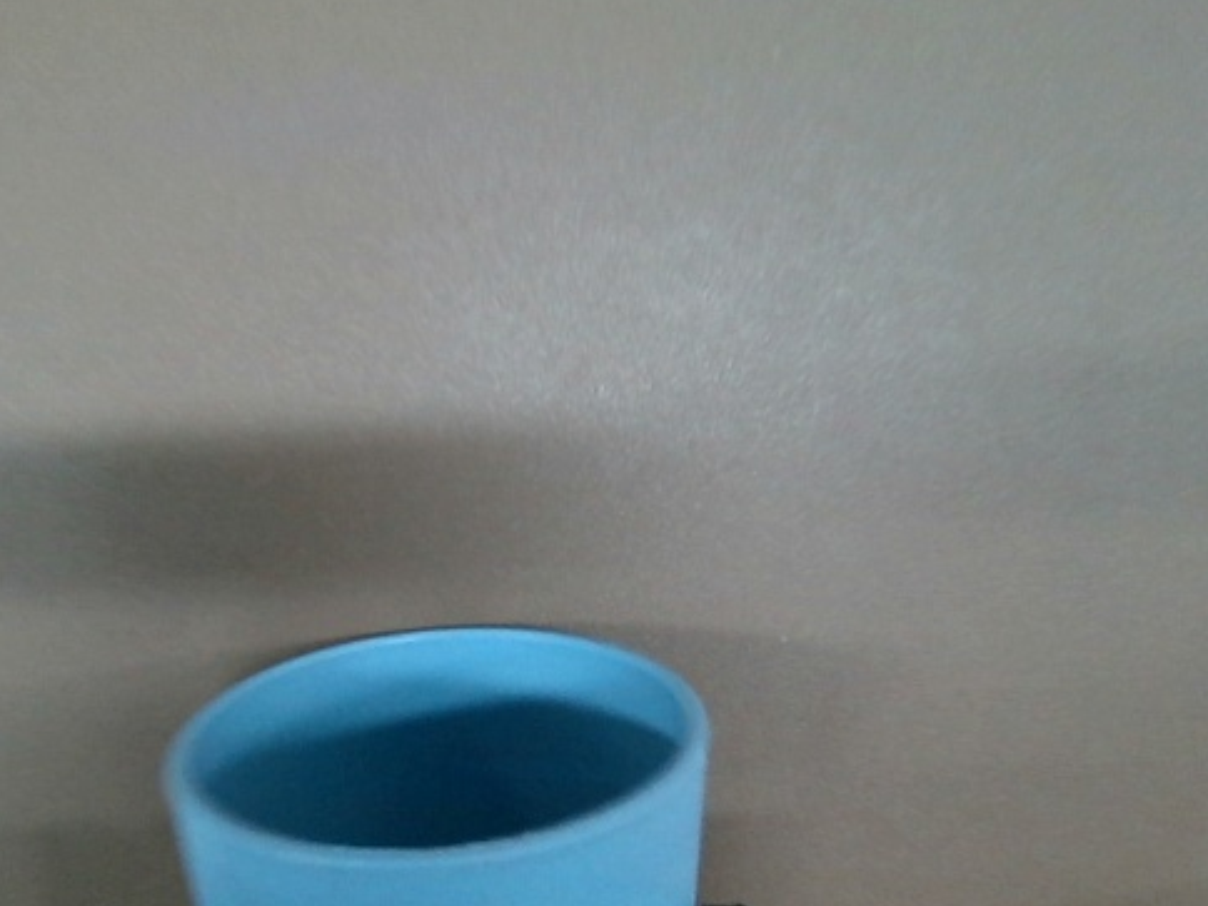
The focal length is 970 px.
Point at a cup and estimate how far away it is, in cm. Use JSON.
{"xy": [438, 827], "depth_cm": 17.7}
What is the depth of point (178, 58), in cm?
15.5
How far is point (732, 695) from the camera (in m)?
0.17
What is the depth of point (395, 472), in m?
0.17
